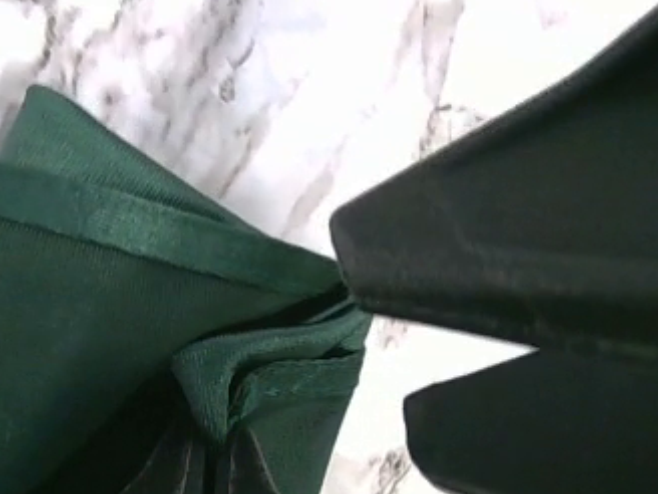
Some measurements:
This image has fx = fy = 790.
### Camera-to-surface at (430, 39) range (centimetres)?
19.7 cm

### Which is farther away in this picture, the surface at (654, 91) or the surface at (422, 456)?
The surface at (422, 456)

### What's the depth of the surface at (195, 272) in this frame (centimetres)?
12.7 cm

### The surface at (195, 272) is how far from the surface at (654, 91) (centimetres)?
7.5 cm

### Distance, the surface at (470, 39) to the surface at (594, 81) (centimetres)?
13.6 cm

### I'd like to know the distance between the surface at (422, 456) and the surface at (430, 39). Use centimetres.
12.5 cm

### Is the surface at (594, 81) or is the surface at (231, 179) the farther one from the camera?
The surface at (231, 179)

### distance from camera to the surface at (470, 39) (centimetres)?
20.9 cm

